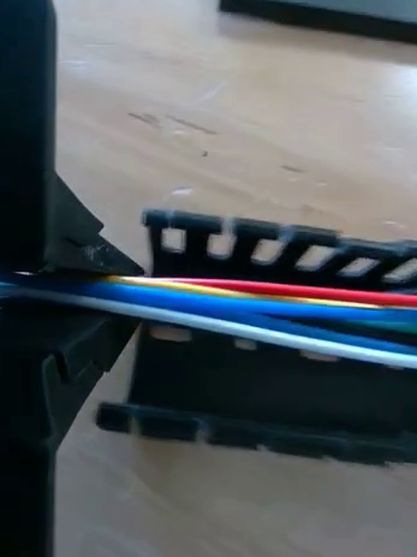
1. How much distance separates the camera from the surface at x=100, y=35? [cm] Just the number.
16.3
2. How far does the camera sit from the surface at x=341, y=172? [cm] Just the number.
15.3
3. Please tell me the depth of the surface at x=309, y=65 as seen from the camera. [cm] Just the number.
16.7
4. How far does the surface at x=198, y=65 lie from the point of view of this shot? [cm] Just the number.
16.3
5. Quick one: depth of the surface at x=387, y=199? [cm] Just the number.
15.1
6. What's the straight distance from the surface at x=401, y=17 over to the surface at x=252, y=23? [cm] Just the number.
7.0
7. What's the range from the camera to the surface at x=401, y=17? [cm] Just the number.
17.1
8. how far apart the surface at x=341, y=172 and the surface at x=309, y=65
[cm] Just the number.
5.5
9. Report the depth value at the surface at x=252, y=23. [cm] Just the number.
17.2
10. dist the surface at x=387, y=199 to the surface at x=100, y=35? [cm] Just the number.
14.2
